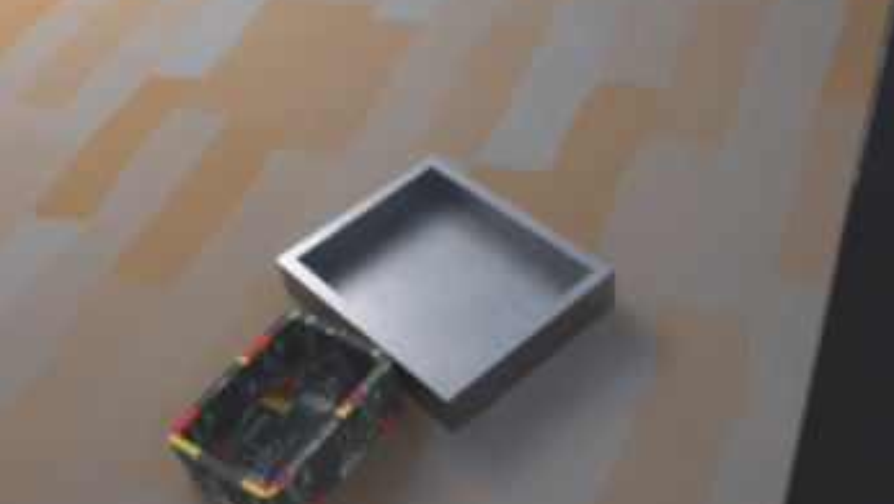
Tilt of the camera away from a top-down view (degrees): 46°
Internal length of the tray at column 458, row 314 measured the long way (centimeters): 15 centimeters
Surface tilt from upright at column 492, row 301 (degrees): 90°
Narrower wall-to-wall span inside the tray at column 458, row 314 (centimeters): 12 centimeters
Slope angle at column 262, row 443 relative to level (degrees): 0°
